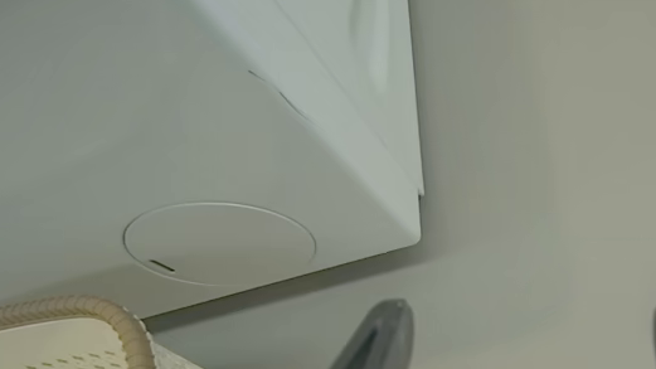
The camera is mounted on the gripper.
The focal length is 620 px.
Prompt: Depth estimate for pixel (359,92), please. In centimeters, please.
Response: 38.7 centimeters

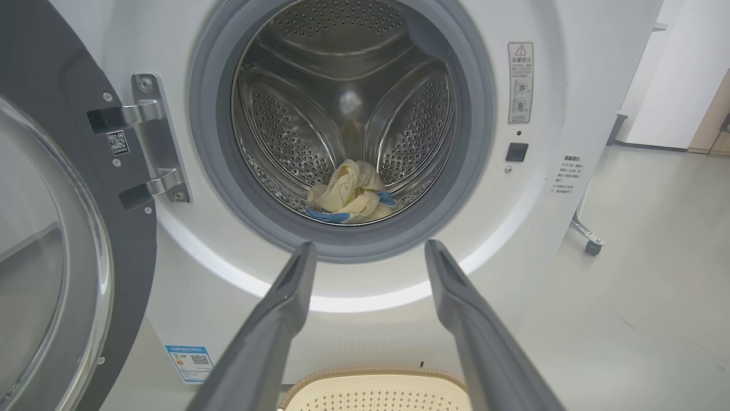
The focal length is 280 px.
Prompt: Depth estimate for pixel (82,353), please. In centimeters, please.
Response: 20.5 centimeters

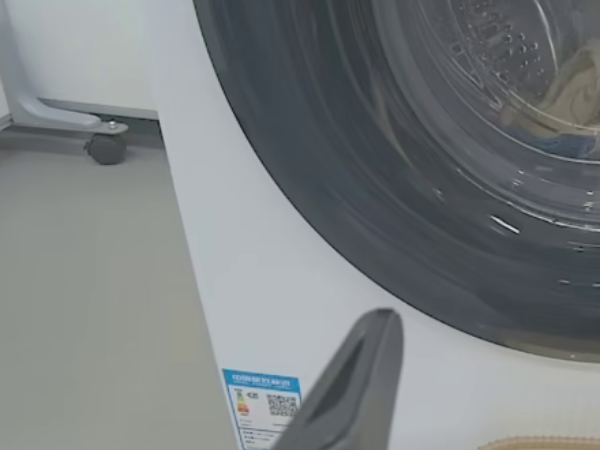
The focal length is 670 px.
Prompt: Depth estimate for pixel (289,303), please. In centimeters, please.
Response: 50.0 centimeters

